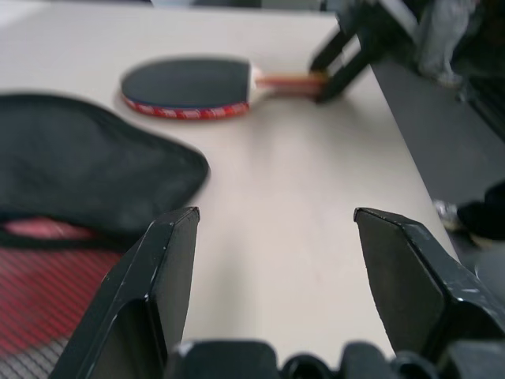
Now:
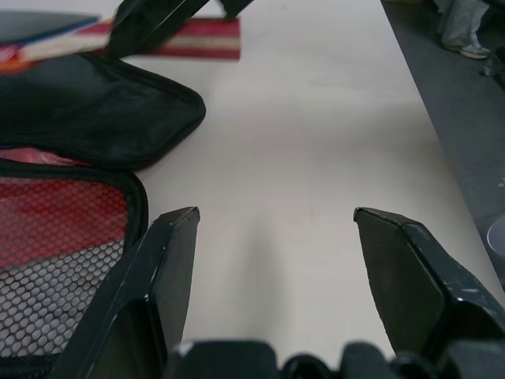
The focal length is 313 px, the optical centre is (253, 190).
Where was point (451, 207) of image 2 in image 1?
hidden
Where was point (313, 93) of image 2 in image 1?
[311, 146]
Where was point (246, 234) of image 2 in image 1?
[259, 300]
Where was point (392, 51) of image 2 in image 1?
[381, 99]
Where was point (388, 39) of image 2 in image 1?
[376, 86]
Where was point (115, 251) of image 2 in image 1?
hidden
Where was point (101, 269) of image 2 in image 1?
hidden
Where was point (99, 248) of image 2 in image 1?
hidden
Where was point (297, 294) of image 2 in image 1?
hidden
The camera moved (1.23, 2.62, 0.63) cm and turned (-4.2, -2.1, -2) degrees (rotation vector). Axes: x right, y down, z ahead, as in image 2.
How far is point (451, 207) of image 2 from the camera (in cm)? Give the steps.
Same point in image 1: hidden, so can't triangulate
Estimated depth ≈ 20.6 cm
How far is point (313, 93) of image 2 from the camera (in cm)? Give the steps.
Same point in image 1: (311, 146)
Lens distortion: small
Without the rotation = (311, 146) rotated by (4.2, 2.1, 2) degrees = (326, 124)
Parallax in y = 124 − 93 = 31 px
Pixels from centre = 124 − 190 = -66 px
Depth = (focal length × move down − pixels from centre × move ahead) ÷ parallax = (313 × 2.62 − (-66) × 0.63) ÷ 31 = (820.06 − (-41.58)) ÷ 31 = 861.64 ÷ 31 = 27.8 cm
